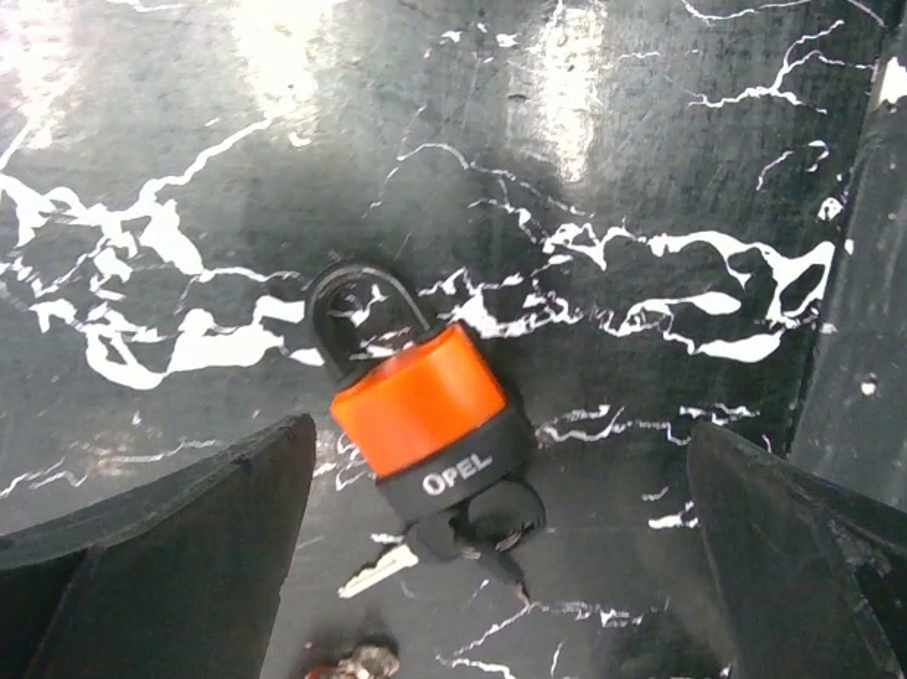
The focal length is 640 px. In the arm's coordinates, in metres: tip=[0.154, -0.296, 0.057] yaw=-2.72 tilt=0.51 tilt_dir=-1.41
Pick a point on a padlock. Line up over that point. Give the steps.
Padlock: pixel (430, 418)
Going straight down, the gripper lands at: (484, 385)
Error right in the image ≈ -0.015 m
Error up in the image ≈ -0.006 m
Image right, in the arm's axes = (cos(yaw), sin(yaw)) = (cos(-2.72), sin(-2.72)) = (-0.912, -0.409)
Image up, in the arm's axes = (-sin(yaw), cos(yaw)) = (0.409, -0.912)
Move = error right × image right + error up × image up = -0.015 × (-0.912, -0.409) + (-0.006) × (0.409, -0.912) = (0.011, 0.012) m
Target = tip + move = (0.154, -0.296) + (0.011, 0.012) = (0.165, -0.284) m
Length of the move = √(0.011² + 0.012²) = 0.016 m
Already lined up (within 0.02 m)? 0.016 < 0.02, so yes
